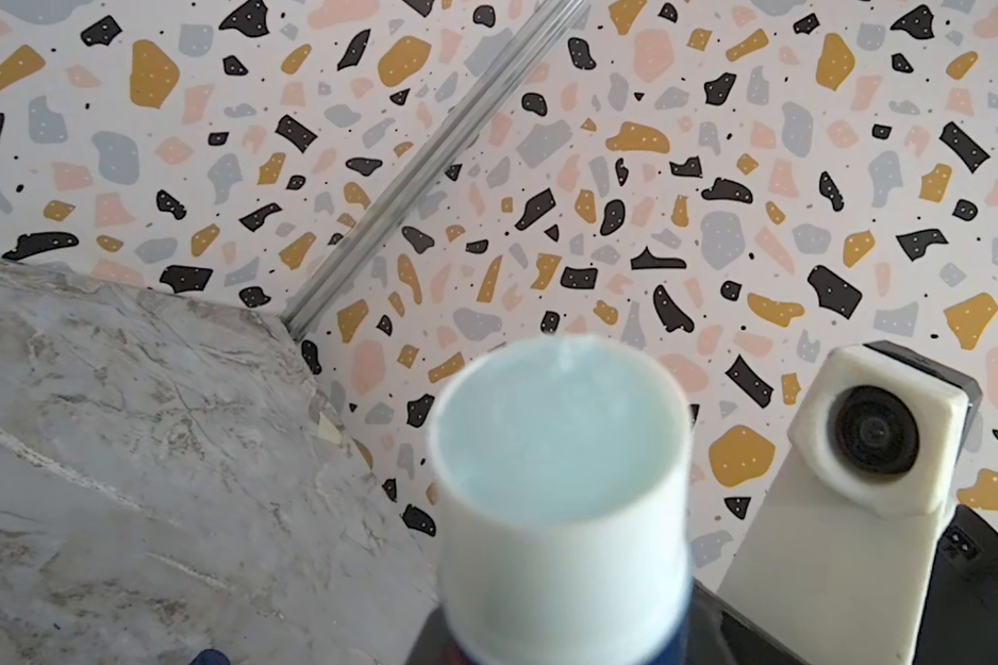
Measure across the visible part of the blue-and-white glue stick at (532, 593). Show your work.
Real size: about 2.2 cm
Edges: (442, 594), (689, 593)
Size in pixels = sqrt((689 - 442)^2 + (594 - 593)^2) = 247 px
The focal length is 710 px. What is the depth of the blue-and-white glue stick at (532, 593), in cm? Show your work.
Depth = focal length * real size / size in pixels = 710 * 2.2 / 247 = 6.3 cm
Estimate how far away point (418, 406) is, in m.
0.858
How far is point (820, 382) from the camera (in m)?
0.183
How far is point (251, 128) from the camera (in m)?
0.711
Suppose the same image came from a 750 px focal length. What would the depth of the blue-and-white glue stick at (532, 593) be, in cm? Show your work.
Depth = focal length * real size / size in pixels = 750 * 2.2 / 247 = 6.7 cm
